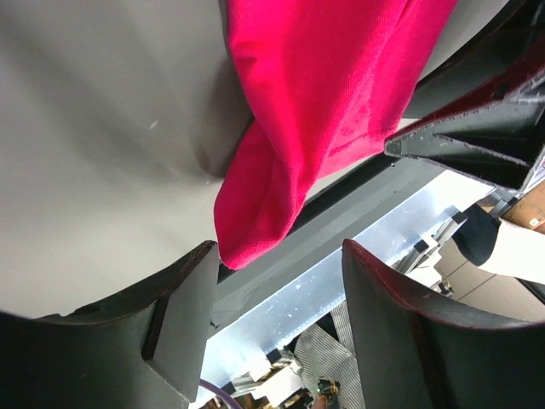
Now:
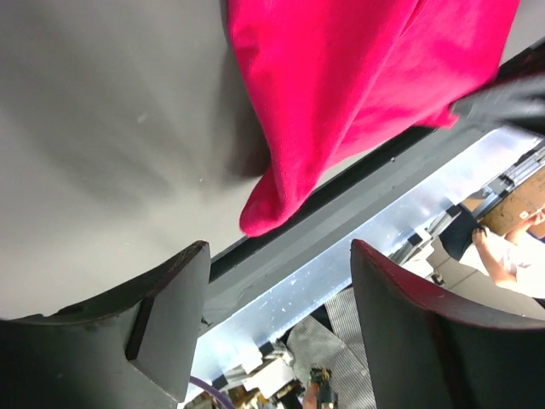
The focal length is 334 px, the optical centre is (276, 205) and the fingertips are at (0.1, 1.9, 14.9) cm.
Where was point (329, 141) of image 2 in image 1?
[319, 154]
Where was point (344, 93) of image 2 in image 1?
[331, 108]
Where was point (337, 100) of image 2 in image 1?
[325, 114]
